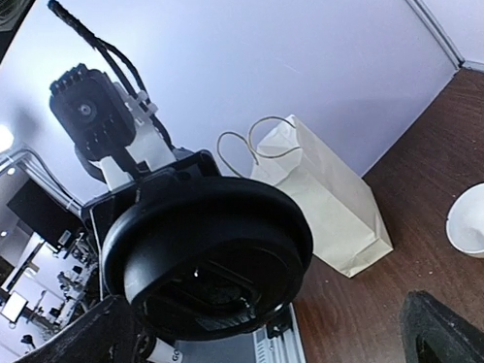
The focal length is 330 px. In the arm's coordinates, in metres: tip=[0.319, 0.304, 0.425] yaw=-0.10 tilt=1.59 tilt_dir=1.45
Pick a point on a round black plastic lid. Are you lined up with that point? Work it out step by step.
Round black plastic lid: at (207, 251)
Where the gripper would land if lowered straight down: below the picture
Error right in the picture ~ 0.000 m
Error up in the picture ~ 0.012 m
Picture right, in the arm's axes = (cos(yaw), sin(yaw)) = (cos(-0.10), sin(-0.10)) = (0.995, -0.100)
Picture up, in the arm's axes = (-sin(yaw), cos(yaw)) = (0.100, 0.995)
Move = error right * picture right + error up * picture up = 0.000 * (0.995, -0.100) + 0.012 * (0.100, 0.995) = (0.001, 0.012) m
Goal = tip + move = (0.319, 0.304) + (0.001, 0.012) = (0.320, 0.316) m
Distance to move = sqrt(0.001**2 + 0.012**2) = 0.012 m
Lined up (within 0.02 m)? 0.012 < 0.02, so yes
